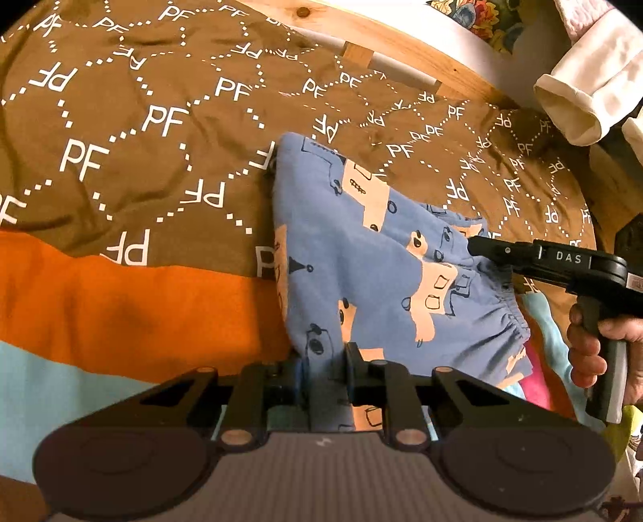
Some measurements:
Q: The brown quilted bedspread seen at (x=161, y=133) is how far from the camera? Give it in centimetres. Round it. Just the number.
A: 17
Q: Looking at this photo, what's the depth of pixel (x=248, y=236)? Give it in centimetres. Round it. Just the number.
A: 20
Q: Pixel (x=155, y=277) nearer to the lens than pixel (x=191, y=405)?
A: No.
Q: How much distance separates the camera from pixel (x=445, y=426)? Give it in centimetres. Round it. Just the number.
A: 7
Q: Pixel (x=230, y=115) to the brown quilted bedspread seen at (x=161, y=133), how far? Give it in centimetres. Round it. Just the number.
A: 6
